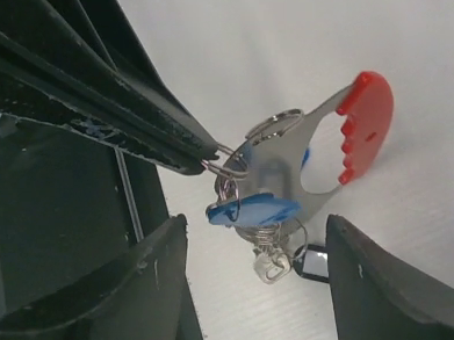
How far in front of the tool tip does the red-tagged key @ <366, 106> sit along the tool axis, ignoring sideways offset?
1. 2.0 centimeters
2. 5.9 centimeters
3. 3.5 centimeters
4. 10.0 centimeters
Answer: 2
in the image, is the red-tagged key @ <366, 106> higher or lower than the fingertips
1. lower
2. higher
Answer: 2
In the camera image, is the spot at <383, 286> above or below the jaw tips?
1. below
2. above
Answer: 1
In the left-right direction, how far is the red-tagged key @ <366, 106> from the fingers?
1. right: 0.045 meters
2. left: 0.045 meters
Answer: 1
